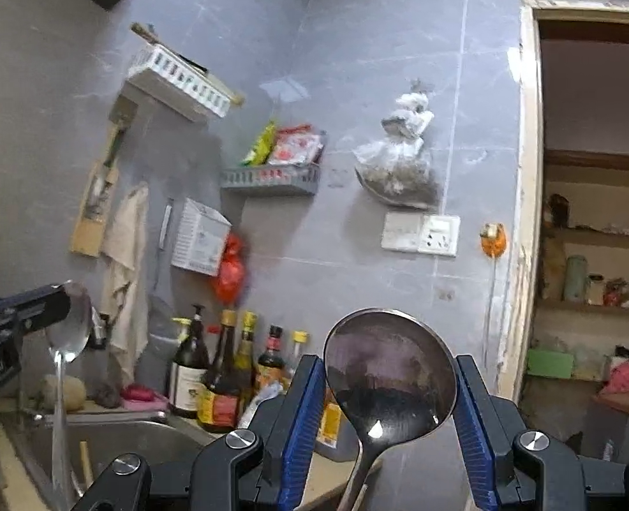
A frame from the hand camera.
> Work out which of the spot at pixel 353,138 and the ladle at pixel 388,372 is closer to the camera.
The ladle at pixel 388,372
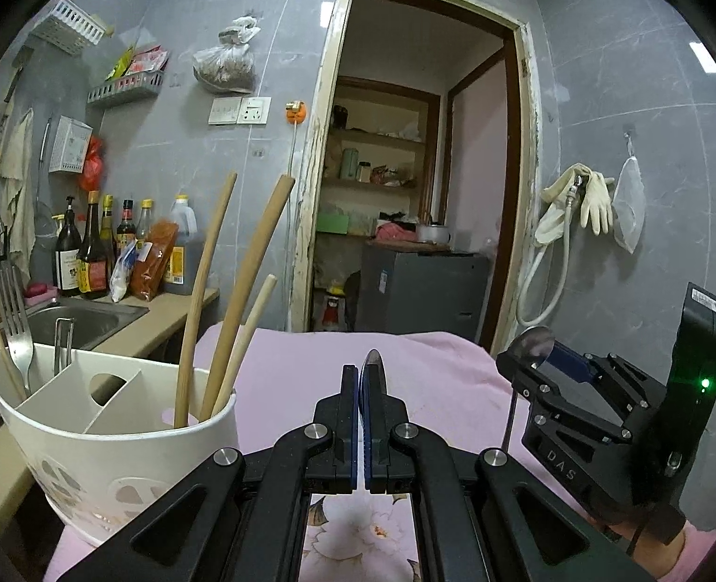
> Work out which of the pink floral cloth at pixel 308,354 and the spot at pixel 582,441 is closer to the camera.
The spot at pixel 582,441
